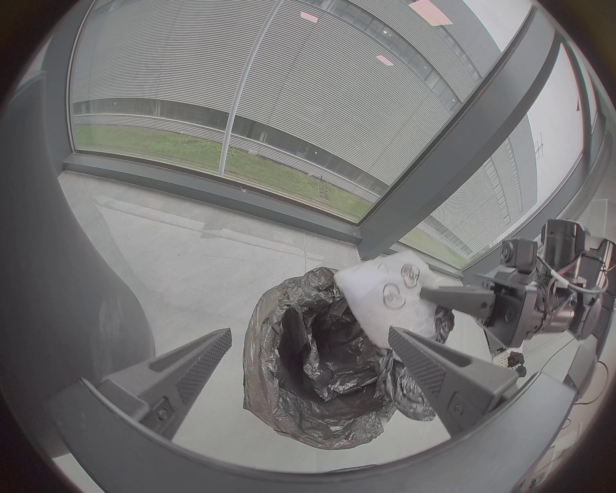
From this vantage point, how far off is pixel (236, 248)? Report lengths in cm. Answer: It's roughly 48 cm from the lens.
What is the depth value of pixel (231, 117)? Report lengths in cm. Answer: Approximately 38 cm.
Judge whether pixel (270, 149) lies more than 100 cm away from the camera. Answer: no
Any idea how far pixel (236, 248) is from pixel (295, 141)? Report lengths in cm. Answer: I'd say 37 cm.
